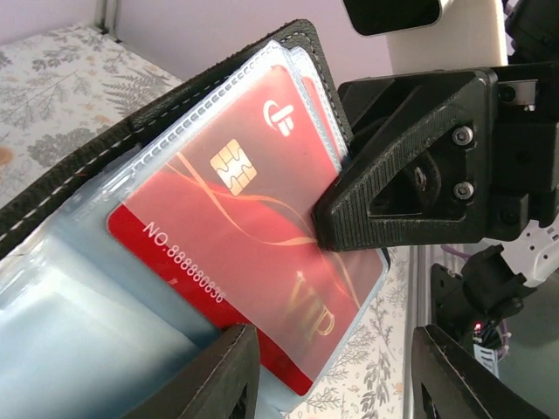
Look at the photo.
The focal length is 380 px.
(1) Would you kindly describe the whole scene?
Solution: A red card with a gold chip and a printed number lies at an angle in a dark-edged holder with clear plastic sleeves, with a black robot gripper reaching in from the right. The tips of two ribbed black fingers show at the bottom of the view. Behind the holder is a pale surface with a leafy pattern, and more robot hardware can be seen on the right.
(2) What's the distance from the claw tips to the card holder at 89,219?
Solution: From the fingertips, the distance to the card holder at 89,219 comes to 6.2 cm.
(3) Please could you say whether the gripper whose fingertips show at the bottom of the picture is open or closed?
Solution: It is open.
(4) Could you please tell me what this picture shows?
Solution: A black robot gripper is at the edge of a red card that sits in a holder with clear sleeves and a dark stitched border.
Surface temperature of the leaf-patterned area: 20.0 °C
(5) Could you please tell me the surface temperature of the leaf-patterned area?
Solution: 20.0 °C
